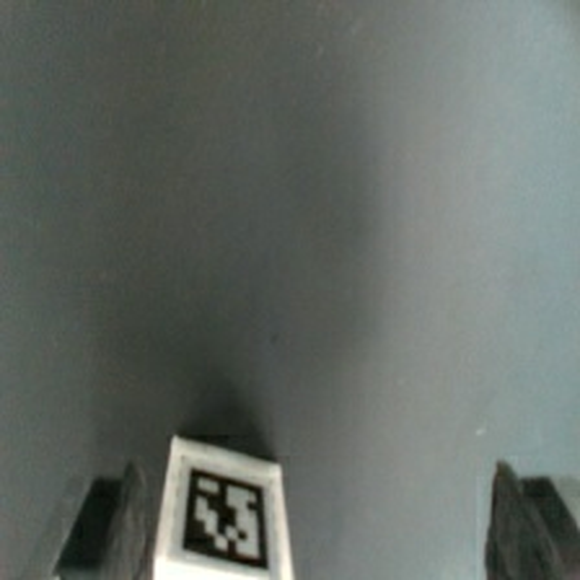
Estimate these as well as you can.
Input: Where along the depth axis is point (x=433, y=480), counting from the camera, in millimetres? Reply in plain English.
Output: Relative to the camera, point (x=433, y=480) sits at a depth of 132 mm.
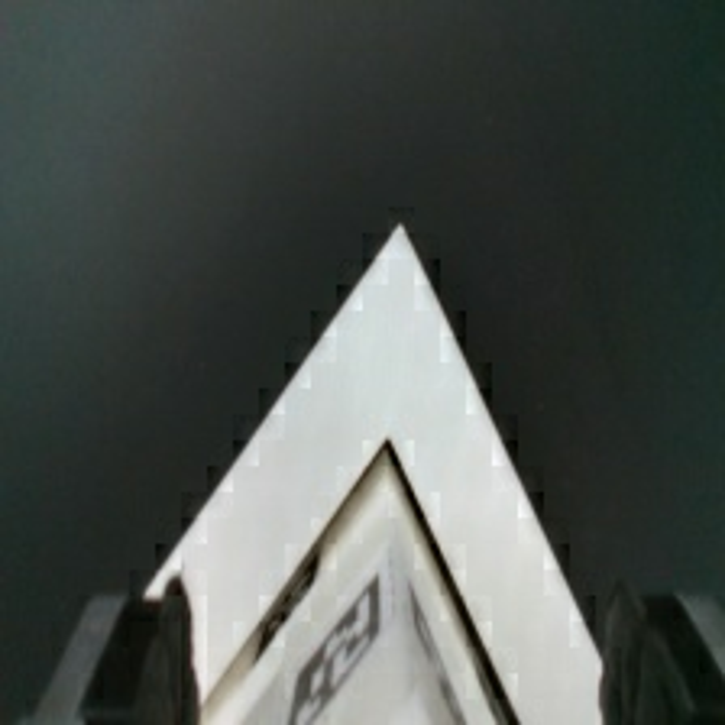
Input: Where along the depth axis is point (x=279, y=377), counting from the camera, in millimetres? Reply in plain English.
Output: Relative to the camera, point (x=279, y=377) sits at a depth of 149 mm.
